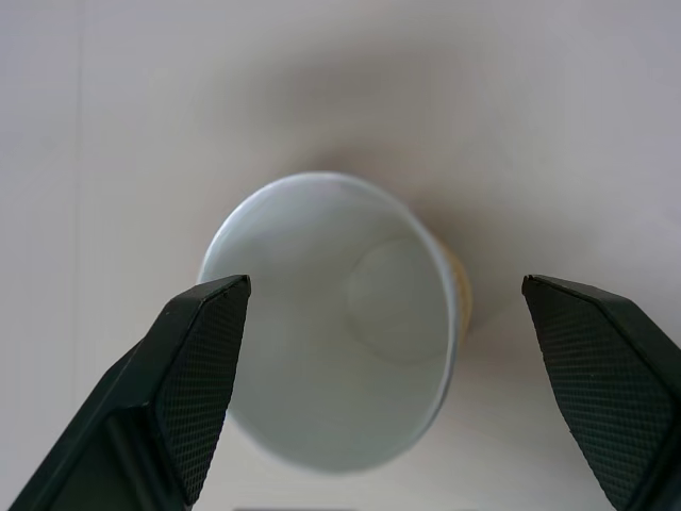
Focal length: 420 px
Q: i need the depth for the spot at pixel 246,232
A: About 4.7 in from the camera.
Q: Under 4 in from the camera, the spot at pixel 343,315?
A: no
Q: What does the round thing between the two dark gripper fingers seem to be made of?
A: It looks like it's made of paper.
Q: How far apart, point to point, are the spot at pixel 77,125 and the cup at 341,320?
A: Just about 9.1 in.
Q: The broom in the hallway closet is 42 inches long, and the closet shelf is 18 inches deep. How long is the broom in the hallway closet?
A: The broom is 42 inches long.
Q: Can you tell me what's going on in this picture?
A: A white-lined cup with a tan outside sits on a pale surface, seen from above between two dark gripper fingers.
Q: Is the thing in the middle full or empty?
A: It looks empty.
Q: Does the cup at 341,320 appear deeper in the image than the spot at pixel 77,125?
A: no
